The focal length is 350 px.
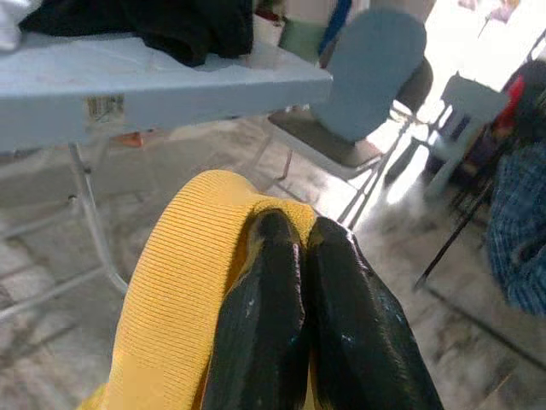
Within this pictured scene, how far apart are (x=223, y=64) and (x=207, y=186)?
344 mm

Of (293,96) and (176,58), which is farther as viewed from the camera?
(293,96)

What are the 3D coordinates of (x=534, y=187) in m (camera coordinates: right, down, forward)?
(0.581, -0.042, 0.782)

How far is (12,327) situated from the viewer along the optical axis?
30.30 inches

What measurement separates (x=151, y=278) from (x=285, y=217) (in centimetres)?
4.0

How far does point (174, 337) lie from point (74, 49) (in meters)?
0.329

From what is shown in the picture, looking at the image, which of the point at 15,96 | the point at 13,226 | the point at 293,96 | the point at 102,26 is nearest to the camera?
the point at 15,96

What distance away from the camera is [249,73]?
16.21 inches

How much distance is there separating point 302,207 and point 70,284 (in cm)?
90.8

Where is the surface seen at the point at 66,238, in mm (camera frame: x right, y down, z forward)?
(-595, 92, 973)

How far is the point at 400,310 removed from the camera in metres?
0.065

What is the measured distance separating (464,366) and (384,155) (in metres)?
0.729

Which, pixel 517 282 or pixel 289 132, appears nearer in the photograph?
pixel 517 282

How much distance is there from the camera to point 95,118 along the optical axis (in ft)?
0.919

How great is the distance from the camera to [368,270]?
69 mm

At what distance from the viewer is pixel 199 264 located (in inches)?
3.60

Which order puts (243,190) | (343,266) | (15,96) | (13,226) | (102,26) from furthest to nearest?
(13,226), (102,26), (15,96), (243,190), (343,266)

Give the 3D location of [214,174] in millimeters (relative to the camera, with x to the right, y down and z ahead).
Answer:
(-21, -10, 115)

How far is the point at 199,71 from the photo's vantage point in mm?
367

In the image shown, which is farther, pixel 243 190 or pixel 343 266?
pixel 243 190

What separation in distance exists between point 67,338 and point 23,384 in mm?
109

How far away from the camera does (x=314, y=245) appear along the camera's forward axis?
77 millimetres

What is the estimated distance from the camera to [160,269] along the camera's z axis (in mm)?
93
